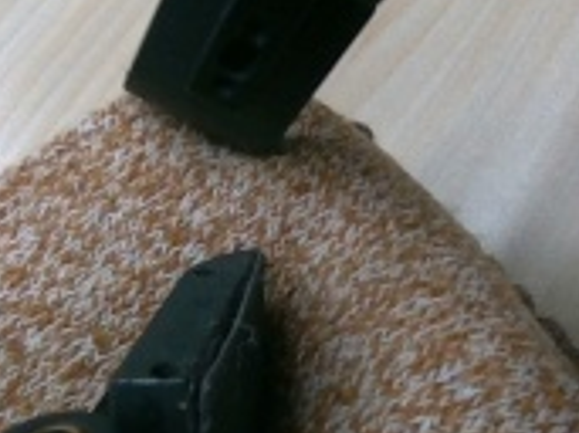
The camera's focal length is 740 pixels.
Q: Could you estimate how far the folded orange-and-white knitted cloth located at (x=391, y=356) is from the camera, in centimeters?
A: 8.6
Q: What's the depth to the point at (x=516, y=180), in centimeters?
A: 18.0
Q: Give the depth of the point at (x=93, y=387) relative to the camera. Give it in centimeters.
A: 9.6
Q: which is nearer, the point at (x=529, y=59) or the point at (x=353, y=329)
A: point at (x=353, y=329)
Q: Find the depth of the point at (x=164, y=224). Give it in centimeters.
A: 10.4
Q: Find the distance between the point at (x=235, y=235) and the camera. Give it in centimeters.
A: 10.6
